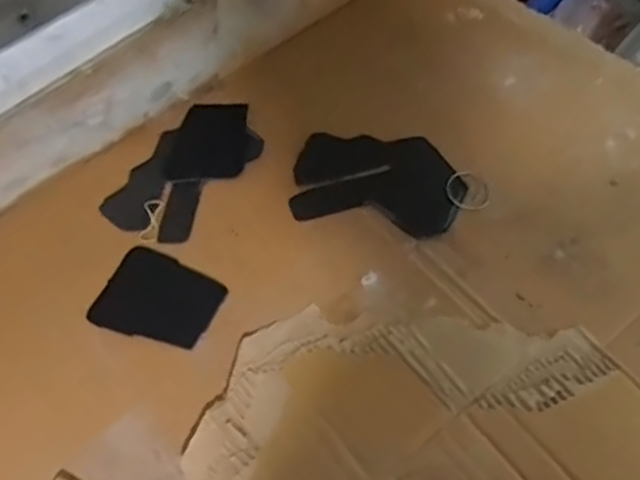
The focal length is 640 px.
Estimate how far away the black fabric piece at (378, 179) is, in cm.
71.3
